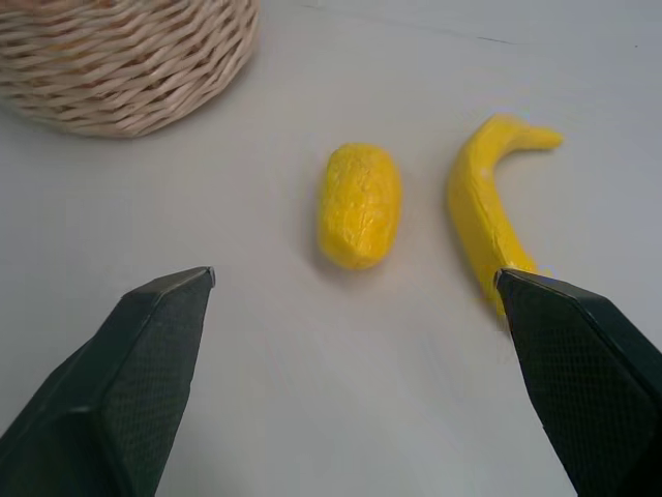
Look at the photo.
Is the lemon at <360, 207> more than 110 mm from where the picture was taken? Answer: yes
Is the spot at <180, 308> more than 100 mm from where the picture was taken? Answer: no
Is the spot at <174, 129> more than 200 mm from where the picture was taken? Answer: yes
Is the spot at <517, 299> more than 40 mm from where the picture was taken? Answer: yes
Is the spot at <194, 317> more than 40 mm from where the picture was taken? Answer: yes
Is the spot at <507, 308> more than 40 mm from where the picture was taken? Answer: yes
